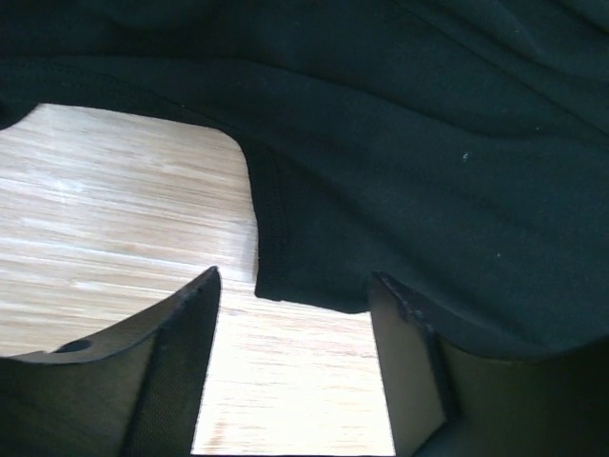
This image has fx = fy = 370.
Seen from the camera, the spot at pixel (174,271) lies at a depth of 19.2 centimeters.
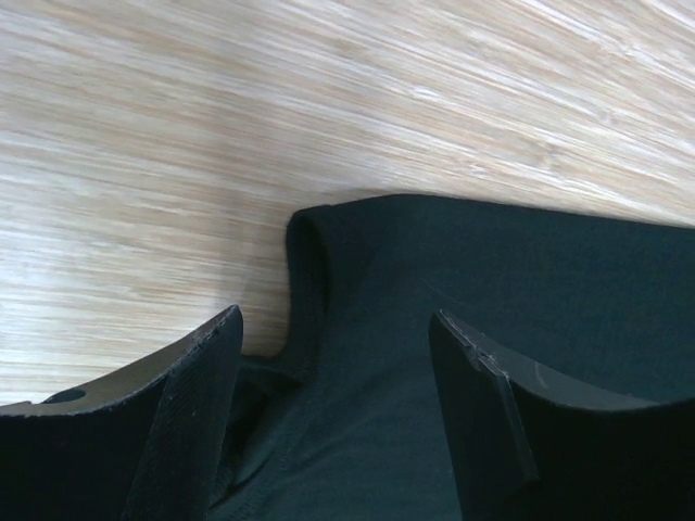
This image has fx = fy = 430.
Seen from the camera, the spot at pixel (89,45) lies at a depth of 12.9 centimeters.
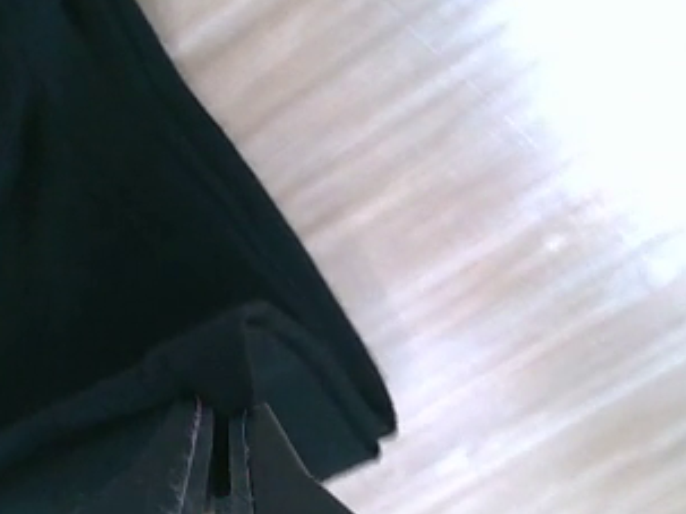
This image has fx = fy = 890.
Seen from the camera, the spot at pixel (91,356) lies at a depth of 21.8 centimeters.
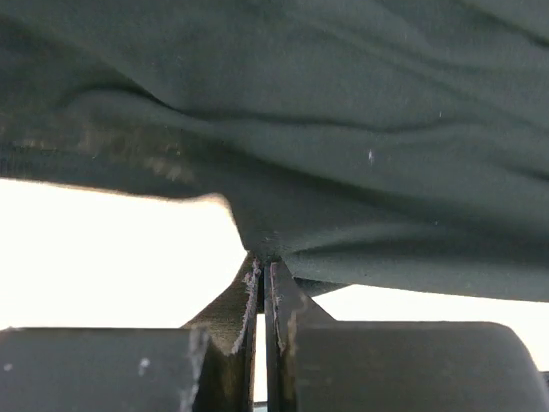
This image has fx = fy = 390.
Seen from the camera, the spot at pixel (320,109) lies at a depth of 18.7 centimeters.
